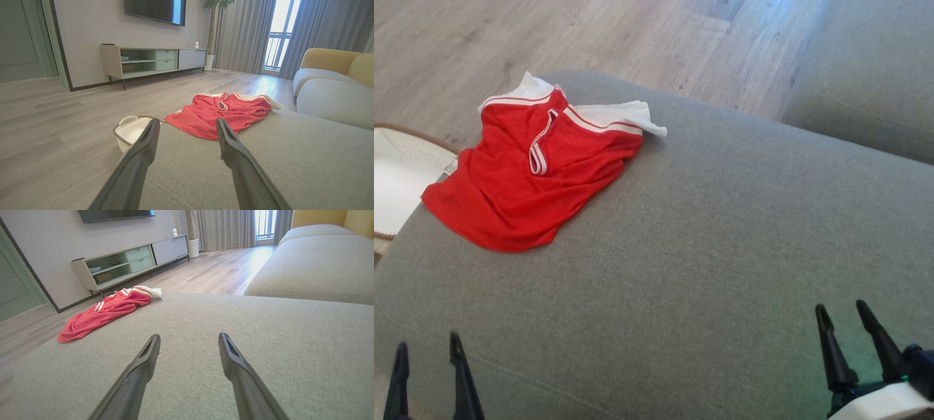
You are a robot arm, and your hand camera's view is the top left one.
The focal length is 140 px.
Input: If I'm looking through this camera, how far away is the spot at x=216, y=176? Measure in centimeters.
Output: about 23.7 cm
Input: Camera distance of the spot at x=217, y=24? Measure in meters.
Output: about 3.717 m
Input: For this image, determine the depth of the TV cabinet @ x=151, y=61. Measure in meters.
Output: about 1.960 m
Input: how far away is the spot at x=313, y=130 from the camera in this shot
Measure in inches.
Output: about 13.5 in
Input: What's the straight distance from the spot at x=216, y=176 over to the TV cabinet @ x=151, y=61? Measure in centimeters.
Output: about 196.9 cm
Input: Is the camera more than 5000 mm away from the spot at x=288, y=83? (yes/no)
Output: no
